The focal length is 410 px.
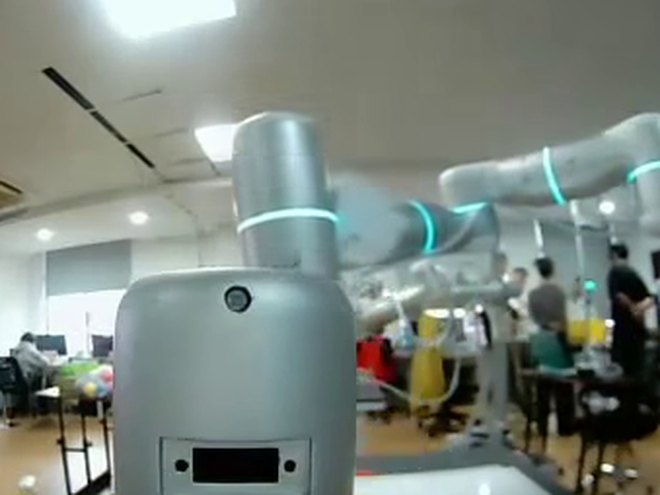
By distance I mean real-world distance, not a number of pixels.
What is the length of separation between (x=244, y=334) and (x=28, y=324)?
6168mm

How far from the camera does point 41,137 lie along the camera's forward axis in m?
2.550

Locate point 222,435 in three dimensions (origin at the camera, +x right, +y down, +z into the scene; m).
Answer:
(-0.018, 0.032, 0.063)

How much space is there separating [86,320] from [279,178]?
5.499 m

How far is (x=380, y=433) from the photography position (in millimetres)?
3620

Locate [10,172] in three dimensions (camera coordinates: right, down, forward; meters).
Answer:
(-2.777, -0.835, 2.875)

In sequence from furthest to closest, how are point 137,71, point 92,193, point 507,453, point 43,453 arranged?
point 92,193
point 43,453
point 137,71
point 507,453

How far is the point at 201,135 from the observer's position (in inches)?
122.31

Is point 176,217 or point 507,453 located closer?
point 507,453

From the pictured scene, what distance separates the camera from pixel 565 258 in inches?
169.24

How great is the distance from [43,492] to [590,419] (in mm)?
3387

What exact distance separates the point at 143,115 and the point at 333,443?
10.239 feet

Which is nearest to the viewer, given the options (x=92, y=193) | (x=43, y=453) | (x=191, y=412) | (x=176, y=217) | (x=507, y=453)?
(x=191, y=412)

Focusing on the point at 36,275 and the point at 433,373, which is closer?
the point at 433,373

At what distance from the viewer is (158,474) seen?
2.34 inches

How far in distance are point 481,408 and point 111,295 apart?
468.7 cm

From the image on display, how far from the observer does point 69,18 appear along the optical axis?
1.574 meters

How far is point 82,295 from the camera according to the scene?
483.6 cm

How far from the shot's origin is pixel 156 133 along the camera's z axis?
299.6 cm

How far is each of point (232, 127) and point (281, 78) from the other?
69.4cm

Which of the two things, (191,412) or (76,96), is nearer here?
(191,412)

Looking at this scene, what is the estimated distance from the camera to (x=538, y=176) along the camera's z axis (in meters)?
0.652

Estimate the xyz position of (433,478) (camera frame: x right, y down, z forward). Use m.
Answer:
(0.187, 0.363, 0.588)
